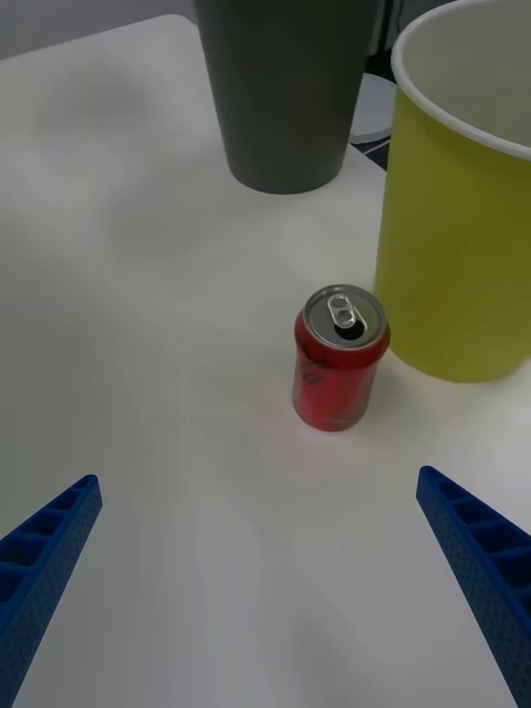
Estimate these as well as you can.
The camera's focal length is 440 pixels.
Of the pair point <127, 174> and the green bin at <459, 209>, the one farther out is point <127, 174>.
Going straight from the green bin at <459, 209> to the can at <339, 361> covers 11.3cm.
Seen from the camera, the can at <339, 361> lies at a depth of 27.4cm.
Measured from the camera, point <329, 274> is 46.8cm away.
The range from the camera to point <91, 665> is 27.1cm.
Going straight from point <31, 387> to point <91, 665> covers 22.7cm.
By my estimate, point <319, 450> is 35.5cm from the camera.
From the camera's viewpoint, the closer of point <344, 554> and point <335, 85> is point <344, 554>.
